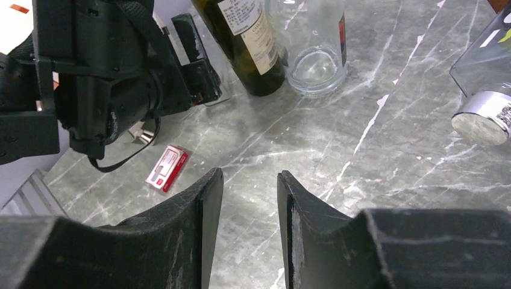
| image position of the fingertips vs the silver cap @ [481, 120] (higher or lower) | Lower |
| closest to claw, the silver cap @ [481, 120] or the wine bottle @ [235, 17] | The silver cap |
